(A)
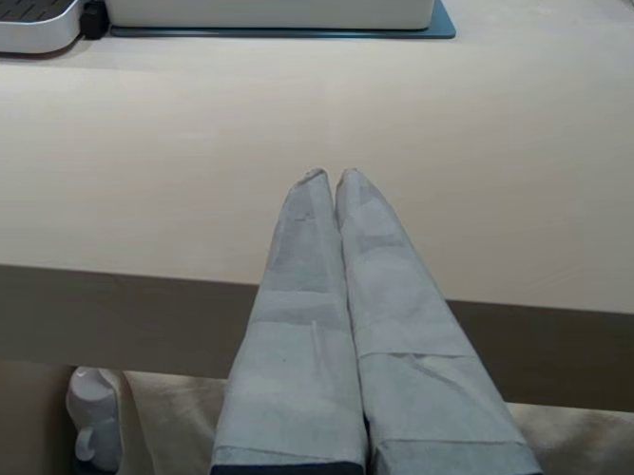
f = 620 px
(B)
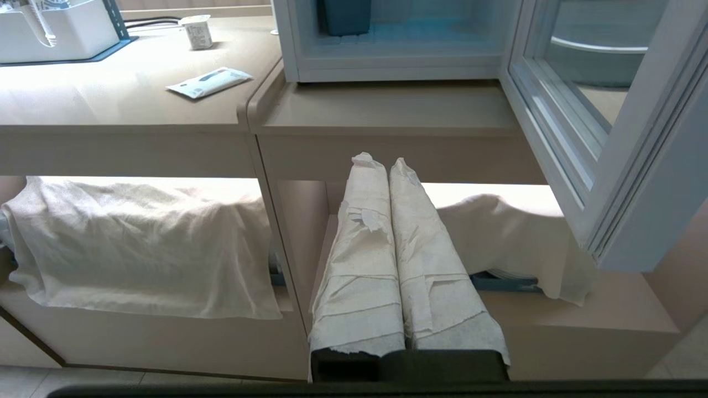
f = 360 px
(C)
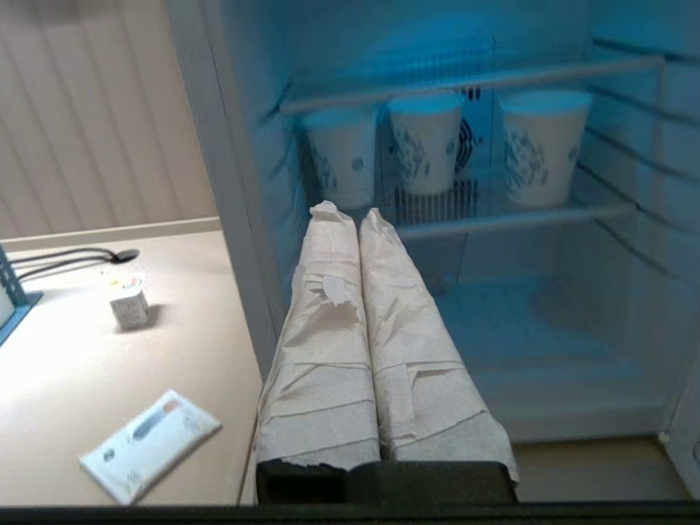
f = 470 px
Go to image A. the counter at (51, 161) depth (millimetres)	391
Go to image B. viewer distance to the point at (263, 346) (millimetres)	979
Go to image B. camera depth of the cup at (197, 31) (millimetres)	813
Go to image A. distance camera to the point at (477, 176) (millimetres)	400
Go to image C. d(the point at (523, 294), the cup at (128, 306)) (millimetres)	550
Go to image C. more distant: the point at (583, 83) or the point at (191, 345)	point at (191, 345)
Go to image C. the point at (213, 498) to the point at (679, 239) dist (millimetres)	460
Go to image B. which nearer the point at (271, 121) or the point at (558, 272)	point at (271, 121)
